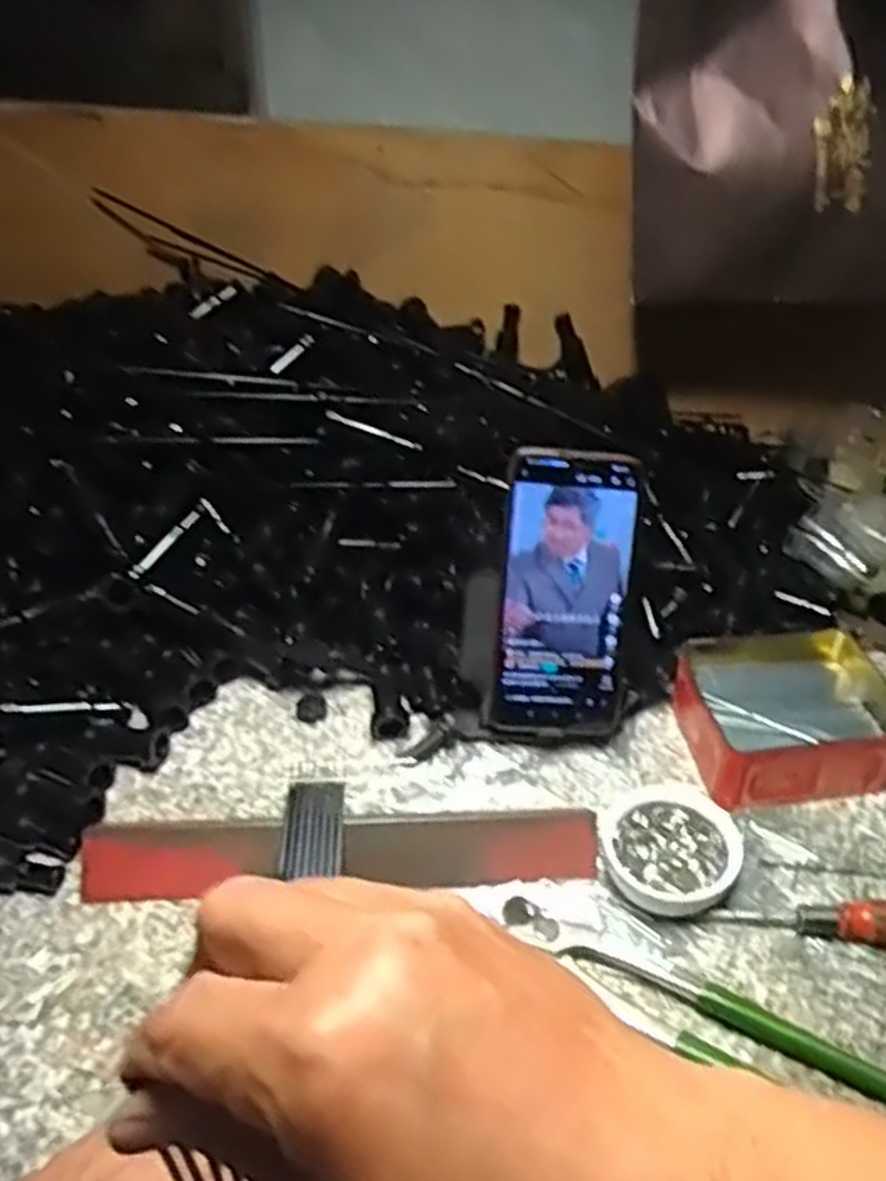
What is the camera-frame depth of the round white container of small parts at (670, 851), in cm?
52.4
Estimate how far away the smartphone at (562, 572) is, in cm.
56.4
